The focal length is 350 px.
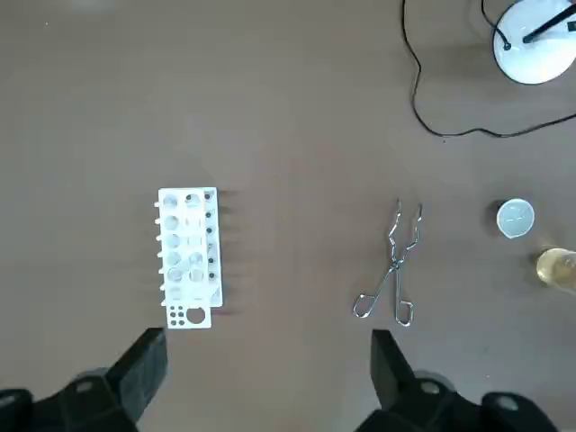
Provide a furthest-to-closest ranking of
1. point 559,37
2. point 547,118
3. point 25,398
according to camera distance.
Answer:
point 547,118
point 559,37
point 25,398

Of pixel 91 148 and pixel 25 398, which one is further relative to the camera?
pixel 91 148

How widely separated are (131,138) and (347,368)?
582mm

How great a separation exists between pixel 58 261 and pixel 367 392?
2.093 ft

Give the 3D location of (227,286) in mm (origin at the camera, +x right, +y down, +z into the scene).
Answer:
(-115, 122, 648)

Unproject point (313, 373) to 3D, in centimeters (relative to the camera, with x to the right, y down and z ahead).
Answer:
(4.6, 29.4, 66.9)

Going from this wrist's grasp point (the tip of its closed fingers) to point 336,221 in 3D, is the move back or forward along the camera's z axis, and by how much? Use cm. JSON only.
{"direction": "forward", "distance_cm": 47.2}

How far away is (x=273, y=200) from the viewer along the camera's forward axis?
62.4 centimetres

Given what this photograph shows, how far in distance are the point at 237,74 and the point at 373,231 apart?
1.192ft

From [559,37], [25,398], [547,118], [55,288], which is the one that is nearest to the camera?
[25,398]

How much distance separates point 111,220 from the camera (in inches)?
24.93

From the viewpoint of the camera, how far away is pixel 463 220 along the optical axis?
625 millimetres

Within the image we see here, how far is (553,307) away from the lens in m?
0.65

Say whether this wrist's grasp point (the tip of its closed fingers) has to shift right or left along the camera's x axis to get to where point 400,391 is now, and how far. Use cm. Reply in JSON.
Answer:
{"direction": "right", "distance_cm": 4.1}

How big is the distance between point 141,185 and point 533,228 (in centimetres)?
70.9

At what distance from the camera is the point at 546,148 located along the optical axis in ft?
1.99

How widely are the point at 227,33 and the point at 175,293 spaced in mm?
440

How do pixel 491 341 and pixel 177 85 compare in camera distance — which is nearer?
pixel 177 85

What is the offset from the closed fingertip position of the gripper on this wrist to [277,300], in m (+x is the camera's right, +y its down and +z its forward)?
(-0.014, 0.097, 0.494)

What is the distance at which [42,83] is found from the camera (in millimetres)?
601

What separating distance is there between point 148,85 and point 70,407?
61.4 centimetres

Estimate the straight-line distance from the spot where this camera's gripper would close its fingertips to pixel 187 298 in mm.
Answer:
429

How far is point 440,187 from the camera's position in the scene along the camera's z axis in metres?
0.62

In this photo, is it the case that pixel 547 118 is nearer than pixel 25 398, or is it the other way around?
pixel 25 398

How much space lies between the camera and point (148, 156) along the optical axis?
616mm

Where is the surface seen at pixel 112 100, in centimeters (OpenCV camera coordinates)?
(-30.7, -21.0, 60.4)

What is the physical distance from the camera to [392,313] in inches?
25.63
